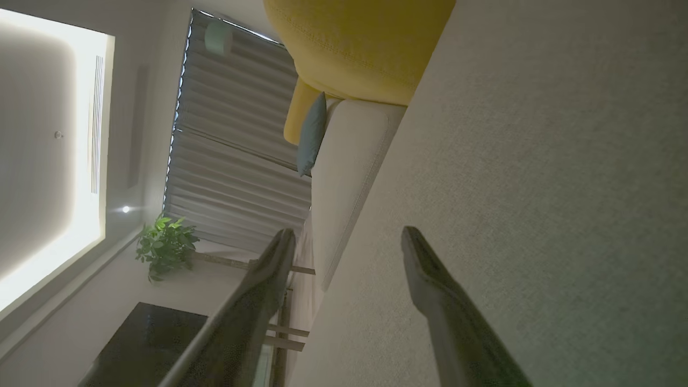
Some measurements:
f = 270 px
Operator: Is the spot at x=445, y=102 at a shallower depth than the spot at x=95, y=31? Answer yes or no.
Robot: Yes
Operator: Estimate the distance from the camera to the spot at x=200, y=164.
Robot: 3.75 meters
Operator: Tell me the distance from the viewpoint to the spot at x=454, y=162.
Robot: 0.23 meters
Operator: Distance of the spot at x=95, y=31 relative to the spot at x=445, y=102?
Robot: 3.25 meters
